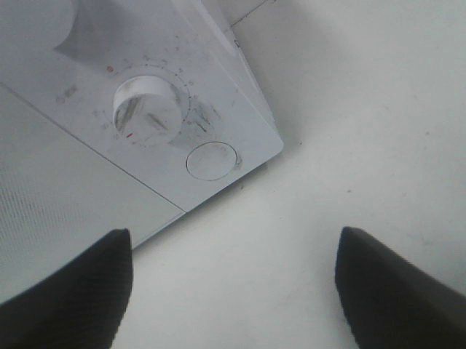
the smaller round button located at [211, 161], width -> I'd put it at 3.5 cm.
What's the depth of the smaller round button located at [211, 161] in this frame? -> 25.0 cm from the camera.
